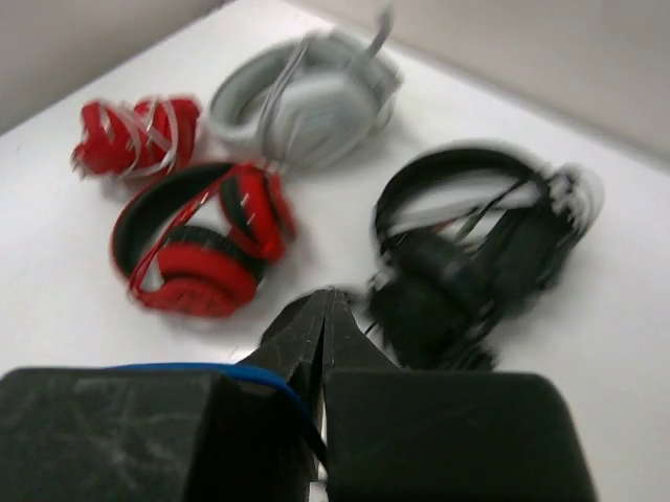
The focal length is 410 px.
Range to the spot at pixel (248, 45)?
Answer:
~60.4 cm.
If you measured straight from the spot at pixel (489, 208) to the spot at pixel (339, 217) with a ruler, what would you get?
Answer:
~14.9 cm.
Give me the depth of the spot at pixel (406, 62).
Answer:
~53.7 cm.
